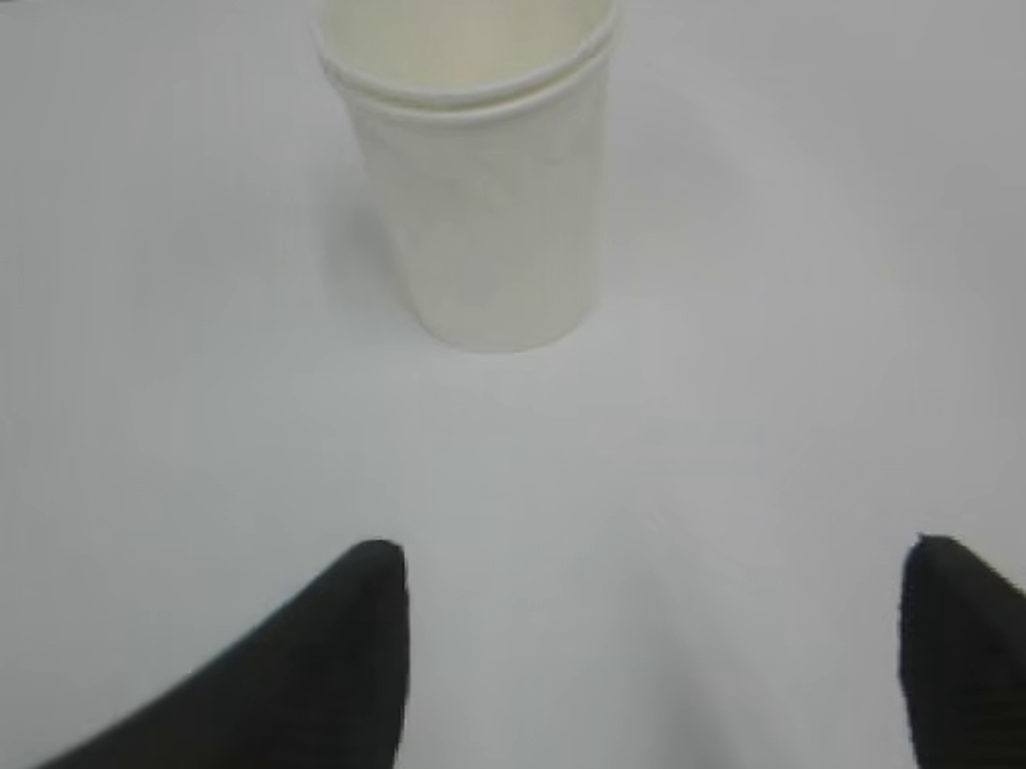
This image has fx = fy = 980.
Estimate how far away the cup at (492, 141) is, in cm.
22.1
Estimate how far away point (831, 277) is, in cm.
28.4
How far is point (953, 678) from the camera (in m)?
0.101
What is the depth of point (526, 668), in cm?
20.1
